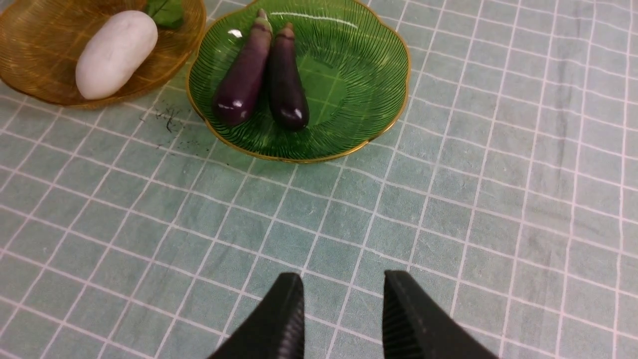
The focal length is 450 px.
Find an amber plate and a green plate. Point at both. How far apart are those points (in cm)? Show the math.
Amber plate: at (50, 28), depth ~ 58.3 cm
Green plate: at (353, 56), depth ~ 56.1 cm
Difference across the image ~ 39.1 cm
Depth difference = 58.3 - 56.1 = 2.2 cm
Total distance = sqrt(difference across the image**2 + depth difference**2) = sqrt(39.1**2 + 2.2**2) = 39.2 cm
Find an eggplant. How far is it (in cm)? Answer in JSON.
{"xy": [236, 96], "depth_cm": 48.2}
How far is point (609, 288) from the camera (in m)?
0.429
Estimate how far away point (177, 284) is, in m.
0.431
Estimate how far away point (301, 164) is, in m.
0.491
